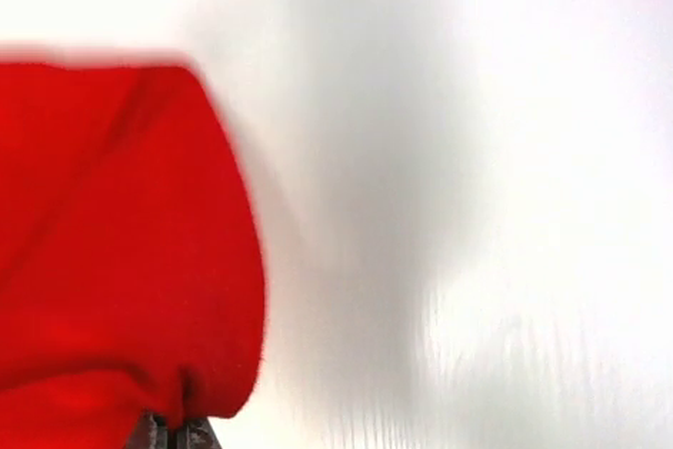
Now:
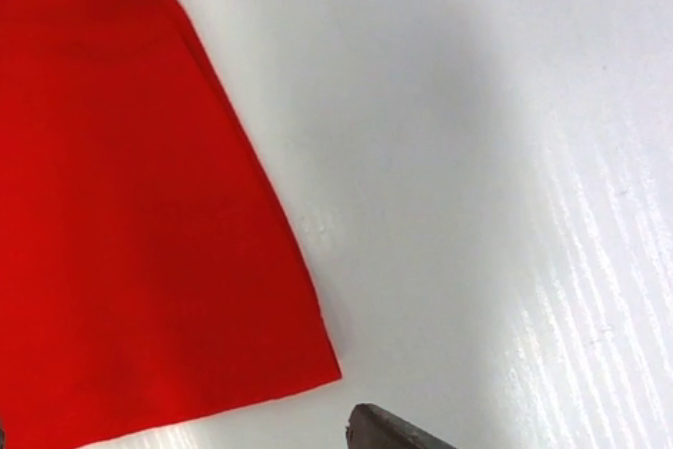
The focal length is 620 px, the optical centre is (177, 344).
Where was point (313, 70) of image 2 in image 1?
out of view
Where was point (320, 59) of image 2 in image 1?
out of view
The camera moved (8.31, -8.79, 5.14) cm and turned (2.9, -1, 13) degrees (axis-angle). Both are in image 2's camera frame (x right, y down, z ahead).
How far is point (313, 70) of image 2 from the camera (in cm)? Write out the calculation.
Same point in image 1: out of view, so can't triangulate
Depth ≈ 20.5 cm
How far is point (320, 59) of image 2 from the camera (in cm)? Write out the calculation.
Same point in image 1: out of view, so can't triangulate
Depth ≈ 20.3 cm
